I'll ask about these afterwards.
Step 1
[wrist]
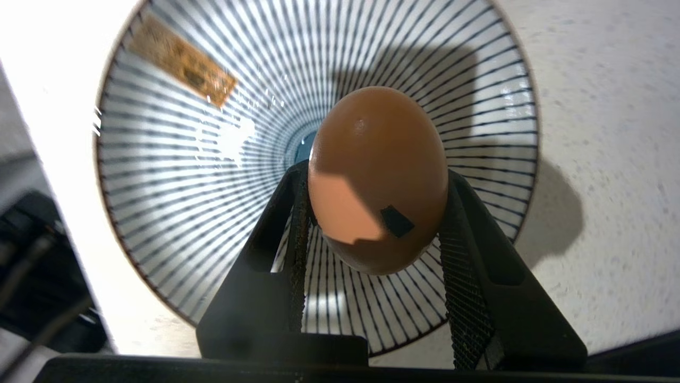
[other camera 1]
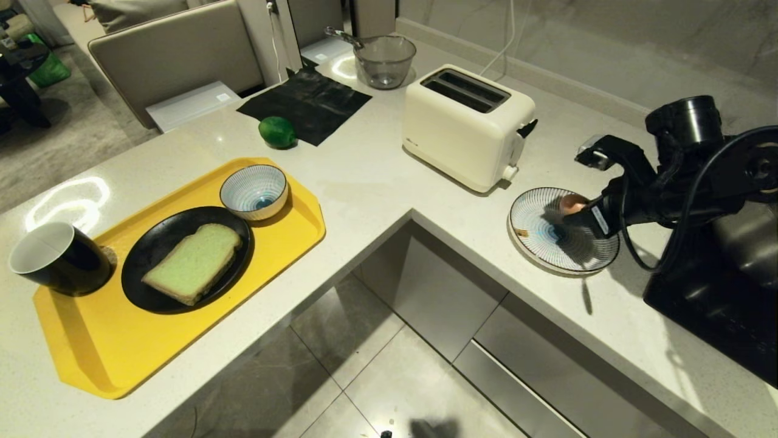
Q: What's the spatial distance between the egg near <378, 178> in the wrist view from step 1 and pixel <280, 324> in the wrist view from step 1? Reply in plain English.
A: Measured point to point, the egg near <378, 178> in the wrist view from step 1 and pixel <280, 324> in the wrist view from step 1 are 4.3 centimetres apart.
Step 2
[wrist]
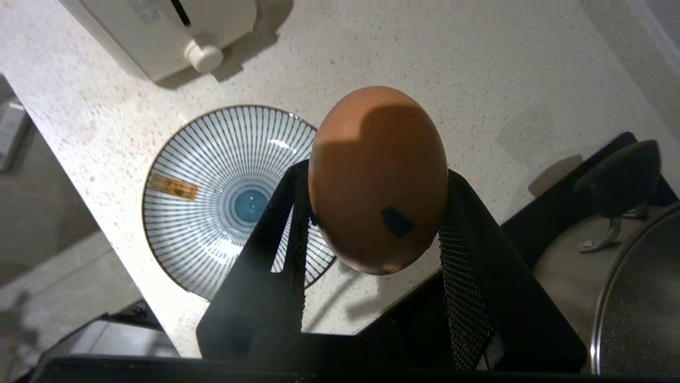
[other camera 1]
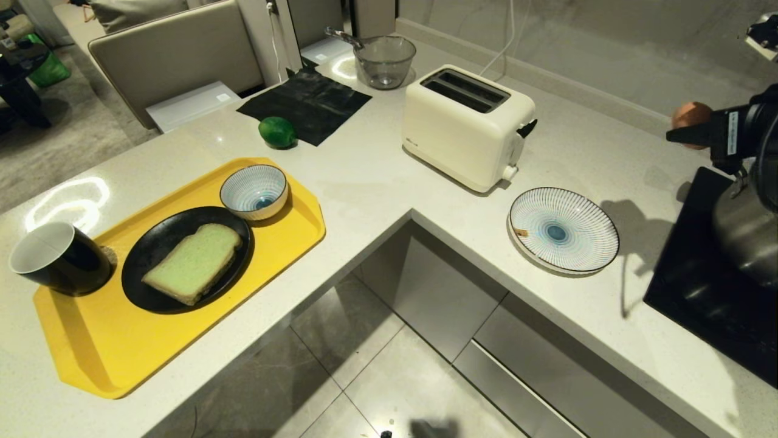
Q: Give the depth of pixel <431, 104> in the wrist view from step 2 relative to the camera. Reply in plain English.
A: The distance between the lens and pixel <431, 104> in the wrist view from step 2 is 36.5 centimetres.
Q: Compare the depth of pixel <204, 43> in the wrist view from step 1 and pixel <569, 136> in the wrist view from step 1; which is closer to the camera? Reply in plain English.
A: Of pixel <204, 43> in the wrist view from step 1 and pixel <569, 136> in the wrist view from step 1, the shallower in depth is pixel <204, 43> in the wrist view from step 1.
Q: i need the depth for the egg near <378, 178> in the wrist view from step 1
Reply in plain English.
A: Relative to the camera, the egg near <378, 178> in the wrist view from step 1 sits at a depth of 8.9 centimetres.
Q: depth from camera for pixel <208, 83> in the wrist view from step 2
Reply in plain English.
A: Pixel <208, 83> in the wrist view from step 2 is at a depth of 33.7 centimetres.
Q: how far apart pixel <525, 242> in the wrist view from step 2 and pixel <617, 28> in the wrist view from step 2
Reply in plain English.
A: As the crow flies, pixel <525, 242> in the wrist view from step 2 to pixel <617, 28> in the wrist view from step 2 is 27.4 centimetres.
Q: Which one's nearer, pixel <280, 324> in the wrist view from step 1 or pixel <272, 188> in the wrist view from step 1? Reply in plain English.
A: Comparing pixel <280, 324> in the wrist view from step 1 and pixel <272, 188> in the wrist view from step 1, the smaller distance from the camera belongs to pixel <280, 324> in the wrist view from step 1.
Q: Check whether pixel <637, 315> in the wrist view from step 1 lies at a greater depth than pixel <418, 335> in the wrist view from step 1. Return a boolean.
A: True
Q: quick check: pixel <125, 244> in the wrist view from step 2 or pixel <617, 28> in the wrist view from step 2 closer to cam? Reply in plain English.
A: Comparing pixel <125, 244> in the wrist view from step 2 and pixel <617, 28> in the wrist view from step 2, the smaller distance from the camera belongs to pixel <125, 244> in the wrist view from step 2.
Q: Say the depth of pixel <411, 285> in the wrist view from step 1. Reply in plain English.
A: From the lens, pixel <411, 285> in the wrist view from step 1 is about 17.0 centimetres away.
